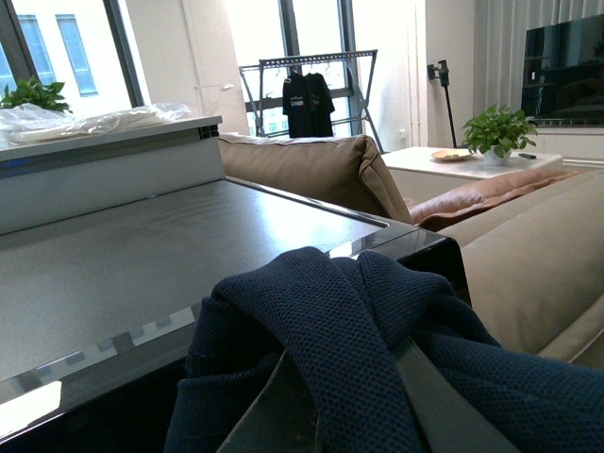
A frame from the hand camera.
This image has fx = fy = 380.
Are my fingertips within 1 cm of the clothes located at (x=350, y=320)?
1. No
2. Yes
1

